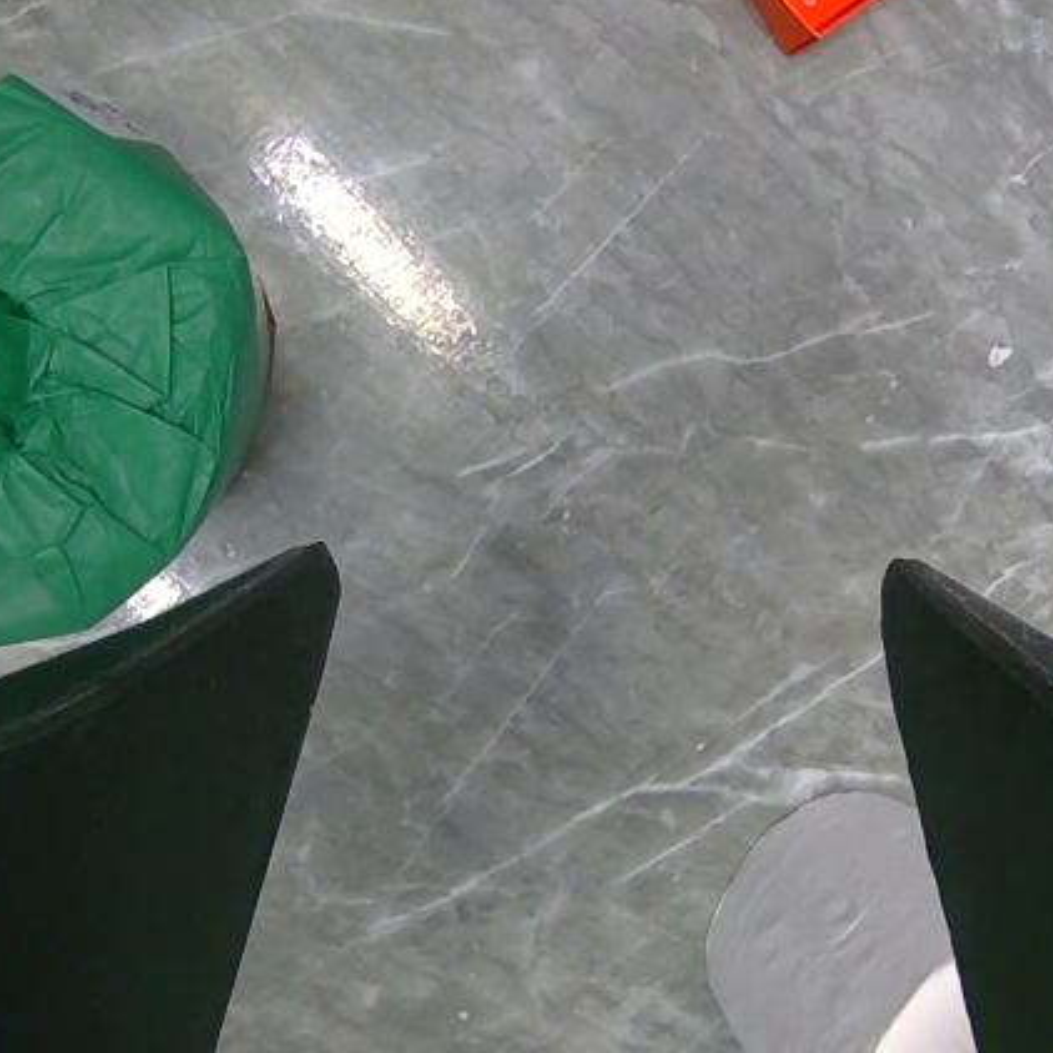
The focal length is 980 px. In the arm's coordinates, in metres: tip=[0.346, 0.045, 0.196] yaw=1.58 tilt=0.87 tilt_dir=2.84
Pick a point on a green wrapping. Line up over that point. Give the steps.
Green wrapping: pixel (61, 328)
Where the gripper would land: (442, 476)
Error right in the picture ≈ -0.088 m
Error up in the picture ≈ 0.040 m
Picture right, in the arm's axes = (cos(yaw), sin(yaw)) = (cos(1.58), sin(1.58)) = (-0.009, 1.000)
Picture up, in the arm's axes = (-sin(yaw), cos(yaw)) = (-1.000, -0.009)
Move = error right × picture right + error up × picture up = -0.088 × (-0.009, 1.000) + 0.040 × (-1.000, -0.009) = (-0.039, -0.088) m
New position = tip + move = (0.346, 0.045) + (-0.039, -0.088) = (0.307, -0.043) m
Distance to move = √((-0.039)² + (-0.088)²) = 0.096 m
Lined up before the move (within 0.02 m)? 0.096 ≥ 0.02, so no
